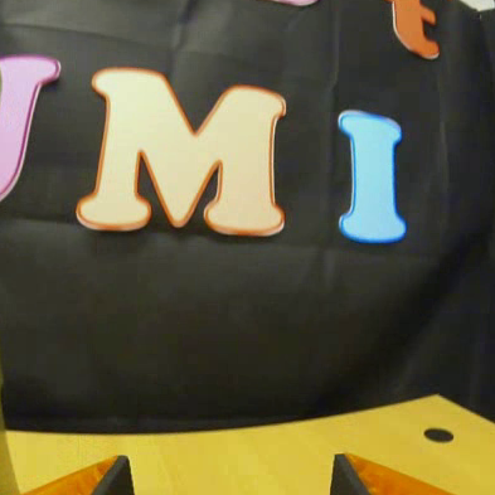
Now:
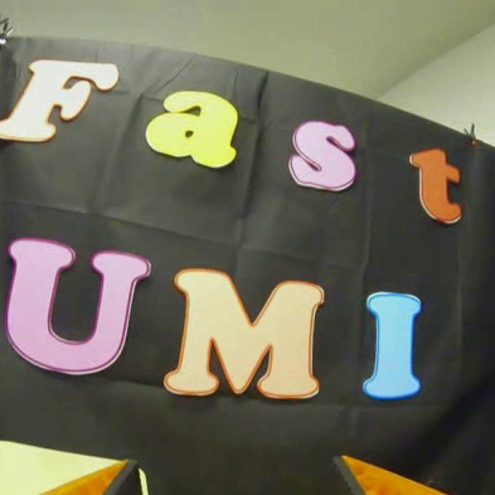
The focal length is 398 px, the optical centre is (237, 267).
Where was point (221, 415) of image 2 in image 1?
[155, 258]
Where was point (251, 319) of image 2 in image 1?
[193, 127]
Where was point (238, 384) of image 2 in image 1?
[178, 213]
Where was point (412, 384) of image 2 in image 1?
[397, 226]
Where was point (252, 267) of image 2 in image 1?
[194, 70]
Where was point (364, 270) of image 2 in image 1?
[334, 85]
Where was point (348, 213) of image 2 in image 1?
[311, 29]
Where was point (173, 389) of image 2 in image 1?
[89, 223]
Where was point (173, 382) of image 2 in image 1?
[88, 211]
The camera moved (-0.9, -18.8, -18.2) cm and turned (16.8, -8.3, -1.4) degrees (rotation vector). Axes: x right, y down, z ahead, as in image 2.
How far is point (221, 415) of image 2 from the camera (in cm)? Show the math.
Same point in image 1: (155, 258)
Lens distortion: too large to triangulate
Estimated depth ≈ 77.5 cm
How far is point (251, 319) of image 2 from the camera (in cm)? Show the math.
Same point in image 1: (193, 127)
Lens distortion: too large to triangulate
Estimated depth ≈ 84.4 cm
